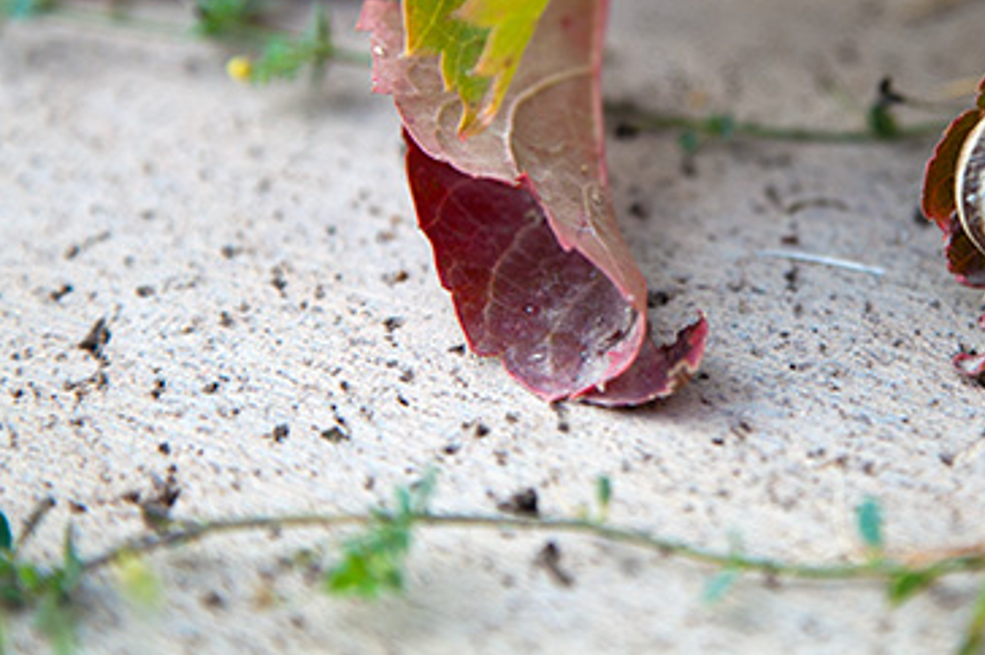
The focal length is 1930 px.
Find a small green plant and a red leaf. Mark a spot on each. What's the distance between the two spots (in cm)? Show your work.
Small green plant: at (382, 548), depth ≈ 14.8 cm
Red leaf: at (534, 201), depth ≈ 18.4 cm
Gap across the image ≈ 2.6 cm
Depth gap = 18.4 - 14.8 = 3.6 cm
Distance = sqrt(gap across the image^2 + depth gap^2) = sqrt(2.6^2 + 3.6^2) = 4.4 cm
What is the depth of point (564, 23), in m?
0.202
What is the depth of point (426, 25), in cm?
17.4
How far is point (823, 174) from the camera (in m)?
0.211
